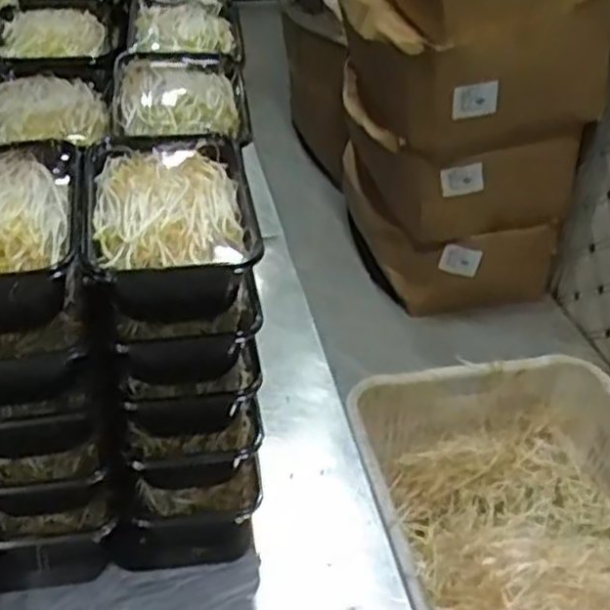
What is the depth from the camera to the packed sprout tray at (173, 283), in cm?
59.6
